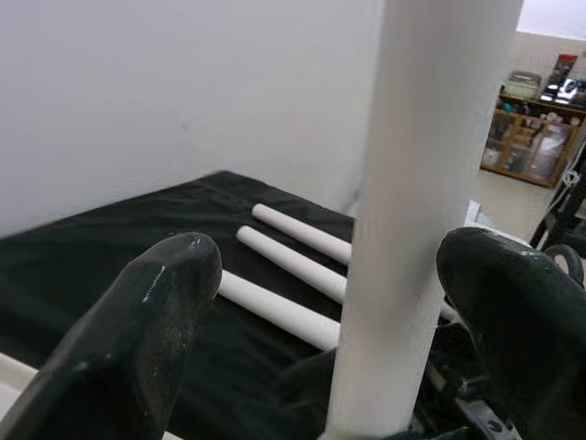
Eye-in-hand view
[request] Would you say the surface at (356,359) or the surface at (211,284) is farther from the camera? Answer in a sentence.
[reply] For the surface at (356,359) versus the surface at (211,284), the deeper object is the surface at (356,359).
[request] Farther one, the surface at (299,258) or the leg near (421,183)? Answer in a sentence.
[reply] Between the leg near (421,183) and the surface at (299,258), the one that lies farther from the camera is the surface at (299,258).
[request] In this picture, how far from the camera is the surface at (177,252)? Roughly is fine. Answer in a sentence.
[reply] The surface at (177,252) sits 8 centimetres from the camera.
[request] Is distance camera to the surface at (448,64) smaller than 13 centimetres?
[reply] yes
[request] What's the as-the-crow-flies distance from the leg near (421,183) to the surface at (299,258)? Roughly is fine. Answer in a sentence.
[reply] The actual distance between the leg near (421,183) and the surface at (299,258) is close to 38 centimetres.
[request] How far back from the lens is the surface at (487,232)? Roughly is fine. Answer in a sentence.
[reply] As far as I can tell, the surface at (487,232) is 9 centimetres from the camera.
